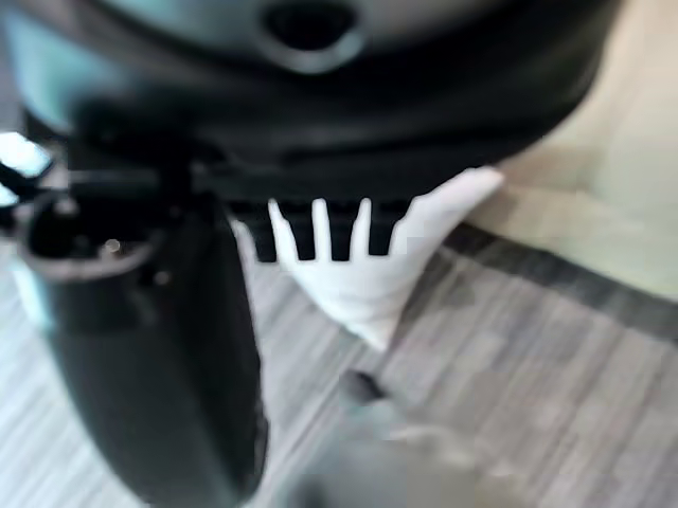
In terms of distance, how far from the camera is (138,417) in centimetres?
8.2

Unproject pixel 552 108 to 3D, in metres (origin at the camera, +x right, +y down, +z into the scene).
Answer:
(0.037, -0.027, 0.055)

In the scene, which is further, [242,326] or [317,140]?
[242,326]

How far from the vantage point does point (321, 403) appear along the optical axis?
62.1 cm

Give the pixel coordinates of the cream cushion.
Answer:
(370, 280)

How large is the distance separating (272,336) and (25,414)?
72.4cm

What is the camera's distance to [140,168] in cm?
6.6

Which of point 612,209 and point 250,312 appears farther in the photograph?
point 612,209

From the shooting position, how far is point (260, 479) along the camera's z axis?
0.416 ft

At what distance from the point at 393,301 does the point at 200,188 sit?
503 millimetres

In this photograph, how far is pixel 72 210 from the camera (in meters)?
0.069

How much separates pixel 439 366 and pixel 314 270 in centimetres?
27.4

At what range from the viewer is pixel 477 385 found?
1.723 ft

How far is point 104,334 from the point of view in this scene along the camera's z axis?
6.9cm

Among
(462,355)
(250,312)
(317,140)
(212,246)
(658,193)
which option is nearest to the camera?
(317,140)

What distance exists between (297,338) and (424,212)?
417mm

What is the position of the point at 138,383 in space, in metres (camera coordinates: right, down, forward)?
(-0.048, 0.029, 0.077)

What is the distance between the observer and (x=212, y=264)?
0.083m
